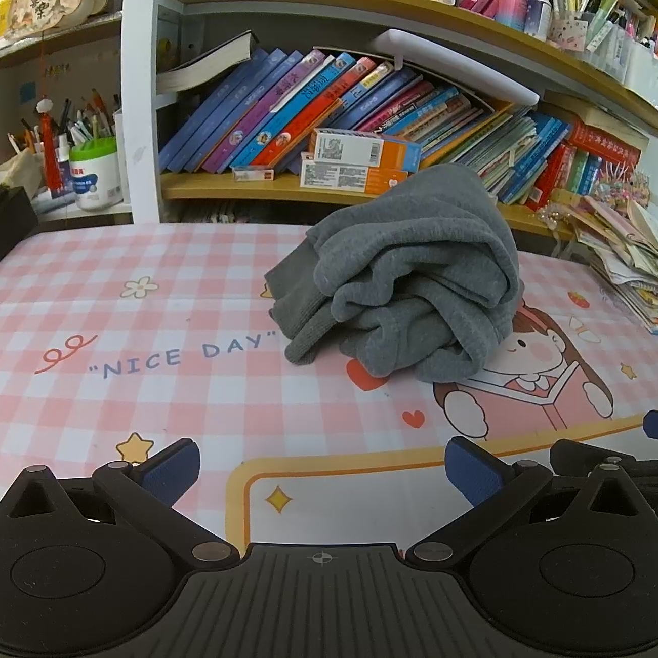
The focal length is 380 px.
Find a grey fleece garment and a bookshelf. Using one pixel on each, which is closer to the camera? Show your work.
Grey fleece garment: at (439, 234), depth ≈ 21.5 cm
Bookshelf: at (177, 186), depth ≈ 44.9 cm
Compare the depths: 21.5 < 44.9
Answer: grey fleece garment
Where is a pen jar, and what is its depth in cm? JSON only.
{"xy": [93, 161], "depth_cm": 41.6}
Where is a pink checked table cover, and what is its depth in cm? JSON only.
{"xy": [101, 345], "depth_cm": 27.4}
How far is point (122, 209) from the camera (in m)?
0.483
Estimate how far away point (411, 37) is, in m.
0.306
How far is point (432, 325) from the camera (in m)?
0.257
